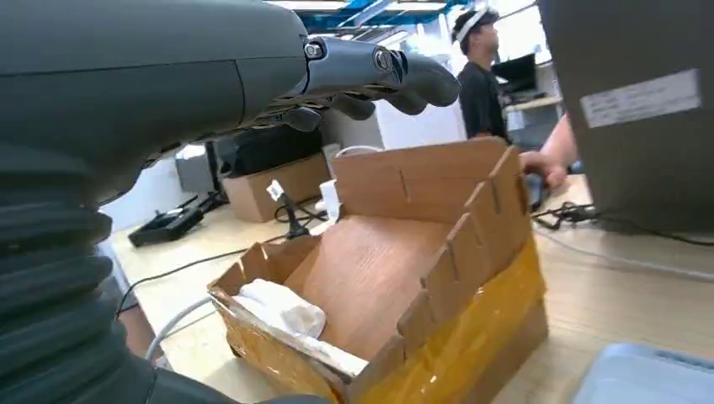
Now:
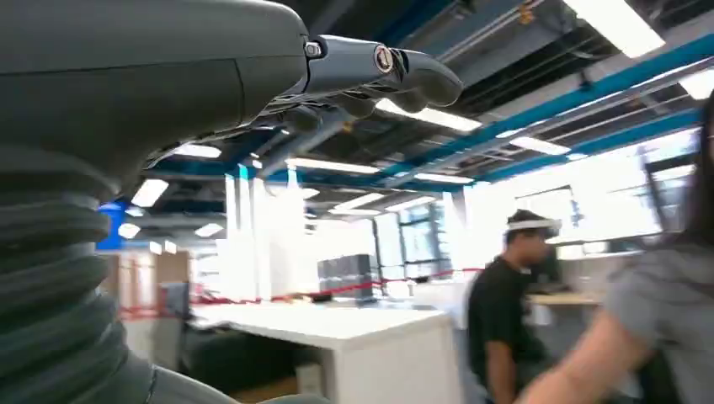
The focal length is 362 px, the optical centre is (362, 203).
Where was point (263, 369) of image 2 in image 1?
[296, 150]
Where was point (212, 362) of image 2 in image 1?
[255, 147]
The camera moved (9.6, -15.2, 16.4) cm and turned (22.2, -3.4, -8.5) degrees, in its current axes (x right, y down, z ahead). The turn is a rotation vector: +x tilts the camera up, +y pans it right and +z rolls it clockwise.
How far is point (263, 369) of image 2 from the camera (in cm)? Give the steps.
In image 1: (296, 150)
Lens distortion: small
Without the rotation = (296, 150) rotated by (-22.2, 3.4, 8.5) degrees = (315, 284)
Shift in y = 284 − 369 = -85 px
Pixels from centre = 284 − 203 = 81 px
Depth = (focal length × move down − pixels from centre × move ahead) ÷ shift = (362 × (-15.2) − 81 × 16.4) ÷ (-85) = (-5502.4 − 1328.4) ÷ (-85) = -6830.8 ÷ (-85) = 80.4 cm
